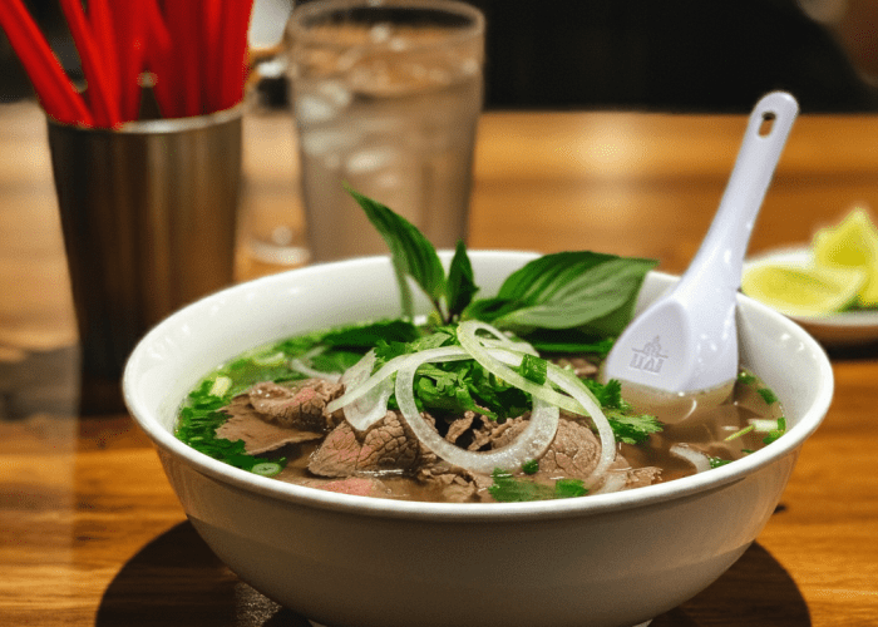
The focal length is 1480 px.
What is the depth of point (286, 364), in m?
0.516
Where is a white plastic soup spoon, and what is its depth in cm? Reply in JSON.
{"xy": [705, 290], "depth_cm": 50.7}
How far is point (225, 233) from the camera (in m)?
0.612
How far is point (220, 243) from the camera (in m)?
0.610
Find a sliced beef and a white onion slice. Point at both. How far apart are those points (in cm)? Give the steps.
Sliced beef: pixel (370, 449), depth ≈ 43.7 cm
White onion slice: pixel (470, 458), depth ≈ 42.9 cm
Difference across the image ≈ 2.9 cm
Depth difference = 43.7 − 42.9 = 0.8 cm
Total distance = √(difference across the image² + depth difference²) = √(2.9² + 0.8²) = 3.0 cm
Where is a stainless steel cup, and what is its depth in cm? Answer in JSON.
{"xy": [143, 230], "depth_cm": 58.4}
